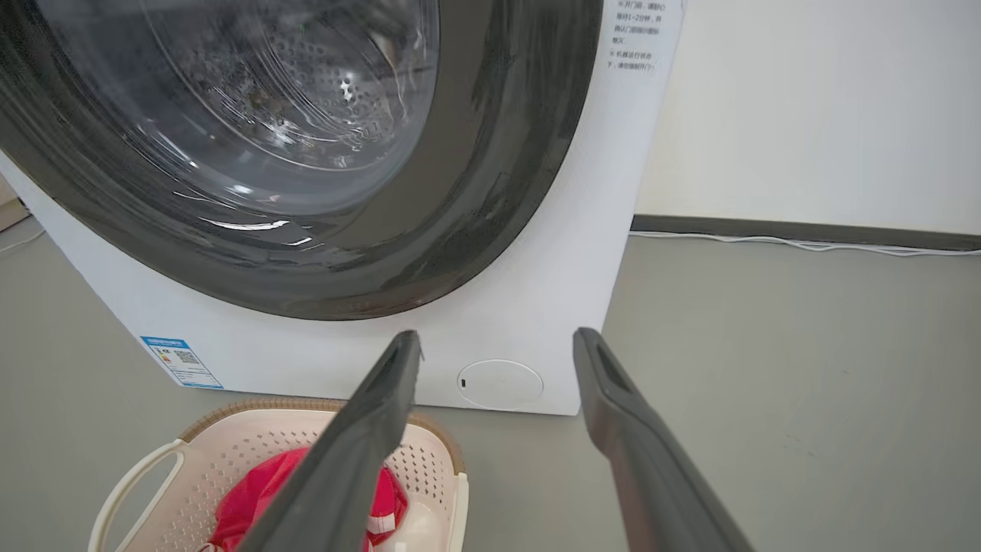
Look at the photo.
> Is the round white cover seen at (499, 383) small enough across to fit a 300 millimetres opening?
yes
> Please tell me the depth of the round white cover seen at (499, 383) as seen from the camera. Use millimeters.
around 489 millimetres
